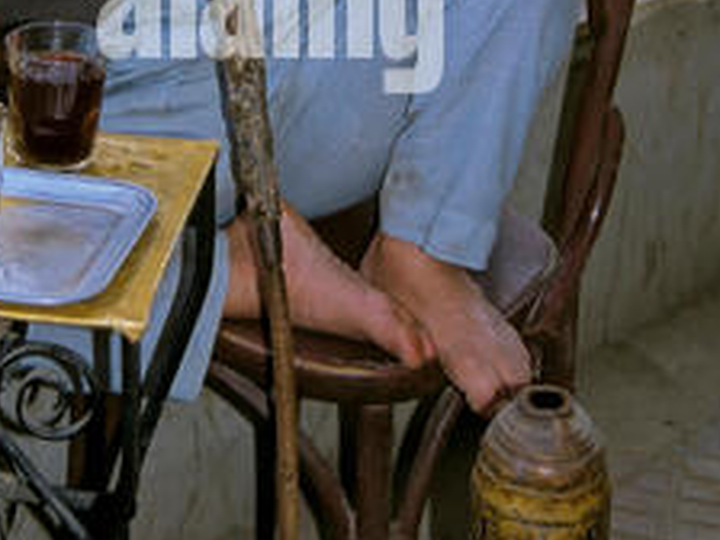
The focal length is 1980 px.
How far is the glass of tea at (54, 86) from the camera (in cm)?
196.3
